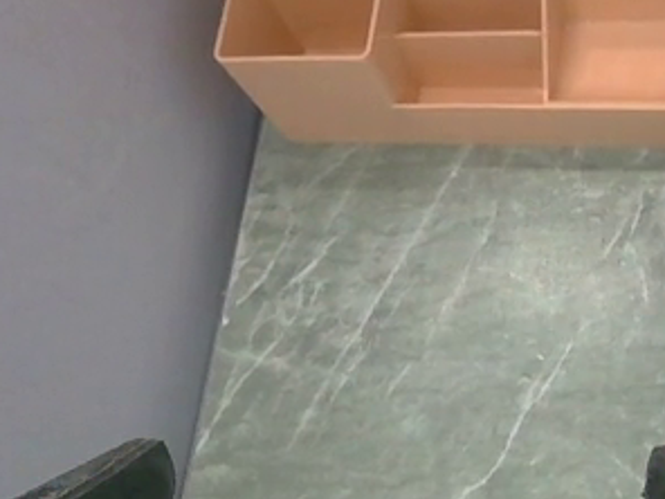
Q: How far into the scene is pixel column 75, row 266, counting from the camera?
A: approx. 43.5 cm
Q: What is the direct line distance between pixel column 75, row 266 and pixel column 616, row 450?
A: approx. 27.5 cm
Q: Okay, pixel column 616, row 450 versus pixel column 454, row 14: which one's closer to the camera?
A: pixel column 616, row 450
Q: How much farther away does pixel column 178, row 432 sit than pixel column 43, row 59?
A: approx. 10.1 cm
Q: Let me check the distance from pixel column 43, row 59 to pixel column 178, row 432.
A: approx. 21.6 cm
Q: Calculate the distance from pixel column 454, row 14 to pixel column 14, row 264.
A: approx. 25.6 cm
